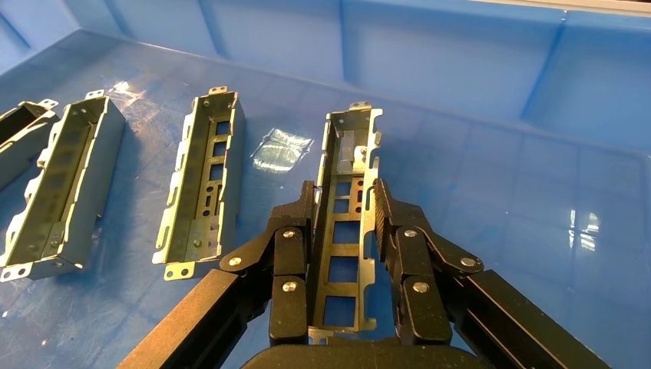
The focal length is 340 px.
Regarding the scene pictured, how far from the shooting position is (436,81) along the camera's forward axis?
238 millimetres

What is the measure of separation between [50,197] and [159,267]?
0.257 feet

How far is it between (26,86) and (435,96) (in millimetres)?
347

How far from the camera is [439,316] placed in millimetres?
77

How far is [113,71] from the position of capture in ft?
0.984

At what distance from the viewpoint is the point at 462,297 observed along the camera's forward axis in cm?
9.6

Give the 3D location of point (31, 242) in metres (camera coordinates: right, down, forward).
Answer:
(-0.157, 0.029, 0.176)

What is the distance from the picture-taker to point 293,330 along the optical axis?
0.075 meters

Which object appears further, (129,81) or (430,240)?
(129,81)

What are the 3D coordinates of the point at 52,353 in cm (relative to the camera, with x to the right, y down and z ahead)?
(-13.2, 7.9, 16.0)

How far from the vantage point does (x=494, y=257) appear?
7.20 inches

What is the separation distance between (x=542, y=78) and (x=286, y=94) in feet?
0.588

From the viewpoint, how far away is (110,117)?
0.236 meters

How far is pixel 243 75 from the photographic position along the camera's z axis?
28.7 centimetres

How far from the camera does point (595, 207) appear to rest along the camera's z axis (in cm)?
19.6

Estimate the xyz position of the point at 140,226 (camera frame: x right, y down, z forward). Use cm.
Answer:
(-11.4, 2.3, 20.3)

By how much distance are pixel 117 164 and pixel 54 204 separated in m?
0.049

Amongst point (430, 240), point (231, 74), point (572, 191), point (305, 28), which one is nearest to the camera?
point (430, 240)

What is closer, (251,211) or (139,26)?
(251,211)

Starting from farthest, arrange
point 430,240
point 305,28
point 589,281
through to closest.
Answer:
point 305,28
point 589,281
point 430,240

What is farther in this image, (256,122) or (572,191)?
(256,122)

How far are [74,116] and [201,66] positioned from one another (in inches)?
4.34

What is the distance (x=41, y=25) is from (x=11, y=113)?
140mm
